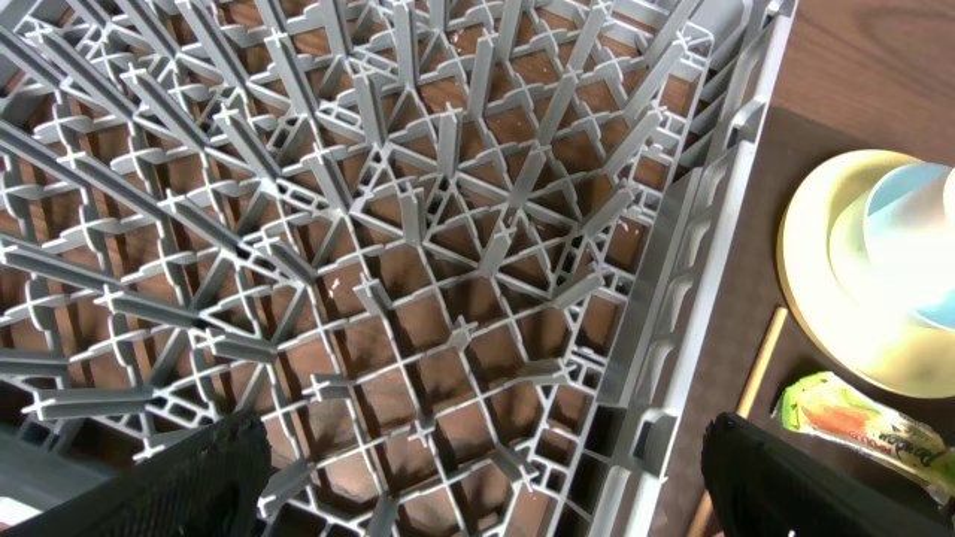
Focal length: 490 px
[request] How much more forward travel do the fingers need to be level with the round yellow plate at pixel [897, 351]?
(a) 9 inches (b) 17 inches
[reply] a
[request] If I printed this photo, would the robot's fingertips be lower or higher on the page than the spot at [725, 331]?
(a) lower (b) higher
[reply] a
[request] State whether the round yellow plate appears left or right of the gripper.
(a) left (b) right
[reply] b
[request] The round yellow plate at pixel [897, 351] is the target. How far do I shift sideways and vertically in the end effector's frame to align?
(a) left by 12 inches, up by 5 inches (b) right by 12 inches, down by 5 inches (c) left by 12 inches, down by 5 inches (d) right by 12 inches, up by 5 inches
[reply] b
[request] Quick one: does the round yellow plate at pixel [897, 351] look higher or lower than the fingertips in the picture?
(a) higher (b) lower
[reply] a
